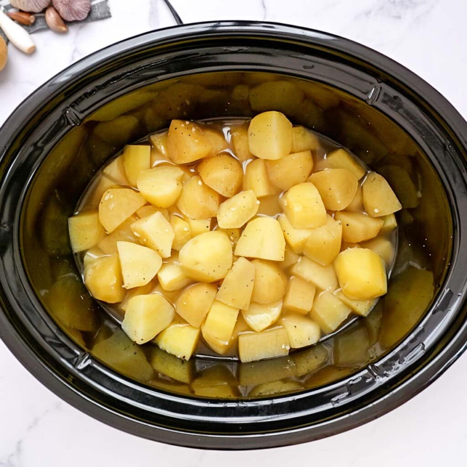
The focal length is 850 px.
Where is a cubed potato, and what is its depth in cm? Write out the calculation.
Location: (238, 285)
Edges: (230, 306), (247, 259)
Span in the image = sqrt((247 - 230)^2 + (306 - 259)^2) = 50 px
Physical span ≈ 3.7 cm
Depth = focal length * physical span / span in the image = 850 * 3.7 / 50 = 62.9 cm
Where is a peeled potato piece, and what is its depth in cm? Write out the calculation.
Location: (335, 187)
Edges: (314, 173), (352, 199)
Span in the image = sqrt((352 - 314)^2 + (199 - 173)^2) = 46 px
Physical span ≈ 3.5 cm
Depth = focal length * physical span / span in the image = 850 * 3.5 / 46 = 64.7 cm
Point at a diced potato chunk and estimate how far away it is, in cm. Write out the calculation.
Location: (207, 256)
Edges: (183, 271), (230, 242)
Span in the image = sqrt((230 - 183)^2 + (271 - 242)^2) = 55 px
Physical span ≈ 4.1 cm
Depth = focal length * physical span / span in the image = 850 * 4.1 / 55 = 63.4 cm
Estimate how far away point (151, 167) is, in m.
0.669
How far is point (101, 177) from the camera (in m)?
0.671
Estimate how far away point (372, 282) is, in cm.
64.2
